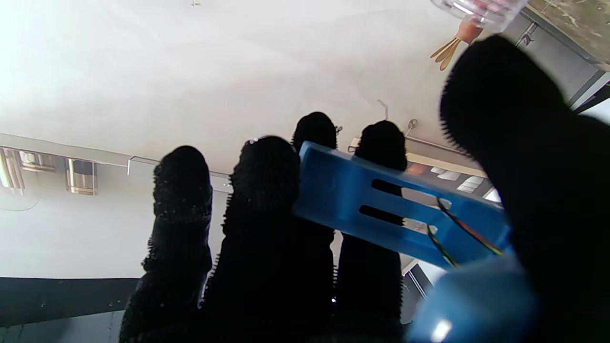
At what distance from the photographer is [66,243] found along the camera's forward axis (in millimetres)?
748

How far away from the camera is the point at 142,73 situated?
54.6cm

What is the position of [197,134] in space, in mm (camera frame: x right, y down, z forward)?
(-246, -90, 650)

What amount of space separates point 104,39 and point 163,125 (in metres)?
0.197

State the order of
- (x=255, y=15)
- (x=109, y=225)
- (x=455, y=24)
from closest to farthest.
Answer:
1. (x=255, y=15)
2. (x=455, y=24)
3. (x=109, y=225)

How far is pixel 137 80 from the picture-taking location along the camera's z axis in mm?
552

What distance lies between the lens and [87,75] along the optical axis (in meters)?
0.526

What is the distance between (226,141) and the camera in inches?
26.67

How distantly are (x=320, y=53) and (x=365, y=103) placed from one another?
186mm

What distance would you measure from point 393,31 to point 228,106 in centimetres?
42.7

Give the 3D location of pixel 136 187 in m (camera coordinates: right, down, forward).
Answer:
(-0.427, 0.047, 0.696)

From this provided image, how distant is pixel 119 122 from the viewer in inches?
23.40

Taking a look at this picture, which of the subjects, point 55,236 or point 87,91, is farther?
point 55,236

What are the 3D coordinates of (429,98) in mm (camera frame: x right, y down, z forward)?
(376, -203, 732)

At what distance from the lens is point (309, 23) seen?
560mm

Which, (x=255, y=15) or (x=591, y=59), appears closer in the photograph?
(x=255, y=15)

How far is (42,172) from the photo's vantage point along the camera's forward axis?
2.036 feet

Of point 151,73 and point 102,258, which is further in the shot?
point 102,258

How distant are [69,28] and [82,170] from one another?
32.7cm

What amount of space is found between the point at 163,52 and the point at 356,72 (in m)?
0.436

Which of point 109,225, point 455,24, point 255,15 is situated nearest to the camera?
point 255,15

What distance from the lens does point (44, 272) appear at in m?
0.788

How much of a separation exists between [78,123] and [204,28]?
35.6cm
